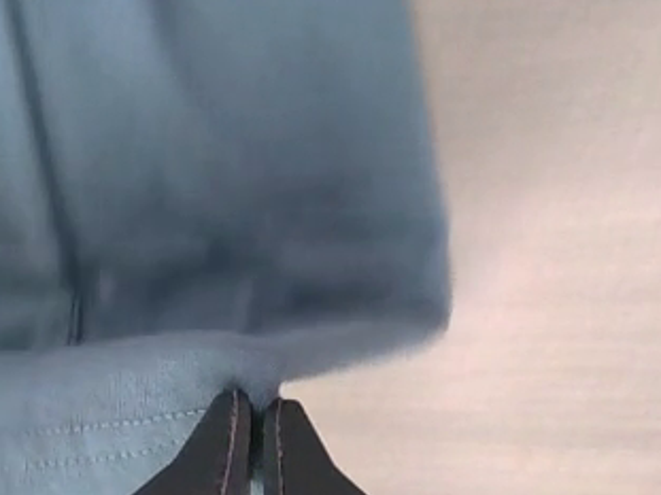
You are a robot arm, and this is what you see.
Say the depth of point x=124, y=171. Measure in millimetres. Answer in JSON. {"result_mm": 274}
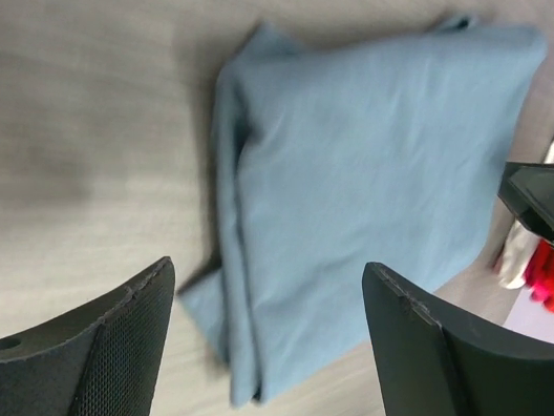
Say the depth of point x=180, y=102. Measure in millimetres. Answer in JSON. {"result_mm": 172}
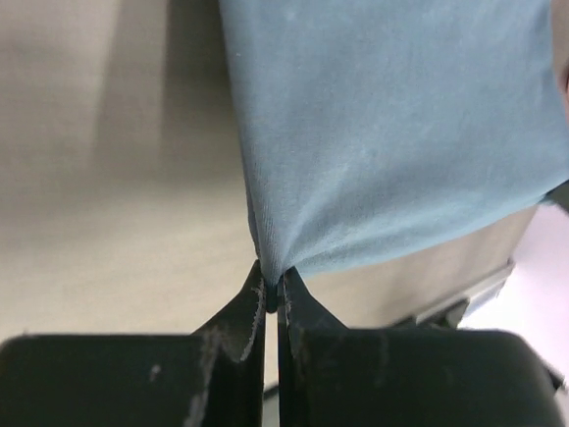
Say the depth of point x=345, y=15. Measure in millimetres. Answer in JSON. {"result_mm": 171}
